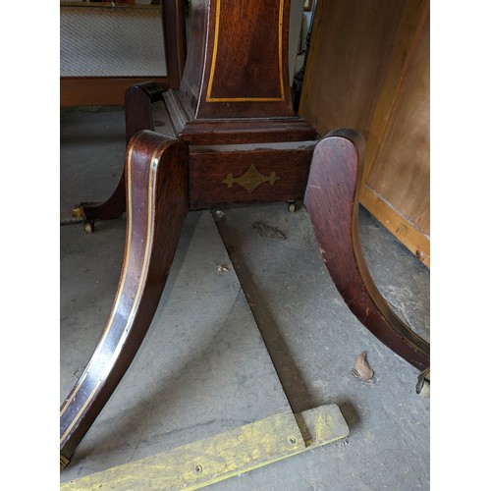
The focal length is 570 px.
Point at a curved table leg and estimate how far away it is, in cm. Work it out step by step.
Location: (136, 275)
Opposite edges: (66, 461), (175, 139)
Apparent span = √((175 - 66)² + (461 - 139)²) = 340 px
Actual span ≈ 47.1 cm
Distance from the camera = focal length × actual span / apparent span = 570 × 47.1 / 340 = 79.0 cm
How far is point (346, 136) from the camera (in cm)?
77.1
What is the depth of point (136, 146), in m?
0.725
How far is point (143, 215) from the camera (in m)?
0.755
